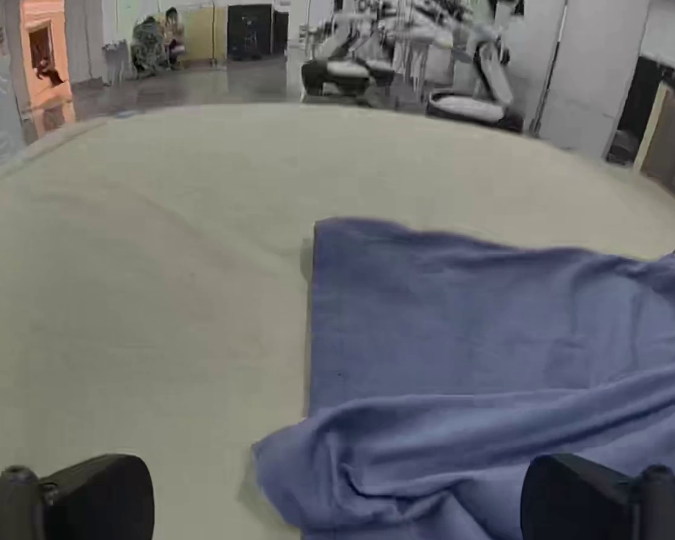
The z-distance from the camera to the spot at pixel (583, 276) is 298 mm.
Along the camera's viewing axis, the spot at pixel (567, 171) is 679 mm out.
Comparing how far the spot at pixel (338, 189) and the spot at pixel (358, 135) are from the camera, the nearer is the spot at pixel (338, 189).
